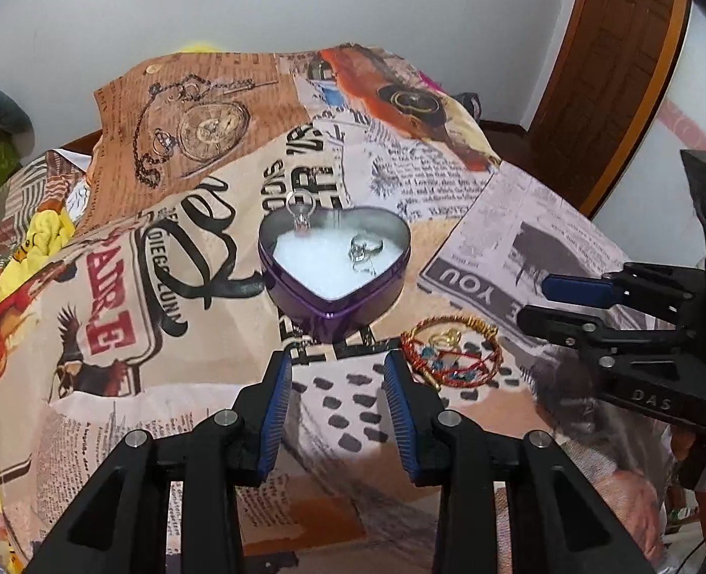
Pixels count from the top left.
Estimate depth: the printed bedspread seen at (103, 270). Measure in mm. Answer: It's roughly 191 mm from the lens.
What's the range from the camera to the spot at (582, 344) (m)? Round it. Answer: Depth: 0.12 m.
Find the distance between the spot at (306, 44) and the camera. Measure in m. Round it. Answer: Estimated at 1.05 m.
